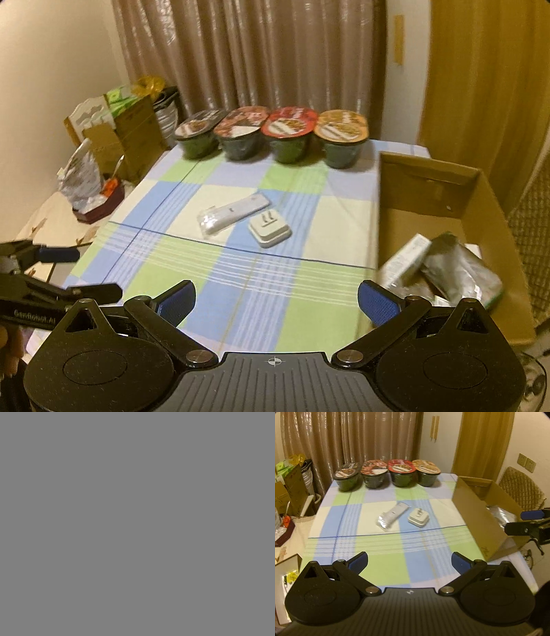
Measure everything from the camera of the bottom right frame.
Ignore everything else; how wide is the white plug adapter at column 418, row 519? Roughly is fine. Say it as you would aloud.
seven centimetres
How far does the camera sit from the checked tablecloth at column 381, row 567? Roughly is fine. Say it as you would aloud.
thirty-two centimetres
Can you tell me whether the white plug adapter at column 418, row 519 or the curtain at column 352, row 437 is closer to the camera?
the white plug adapter
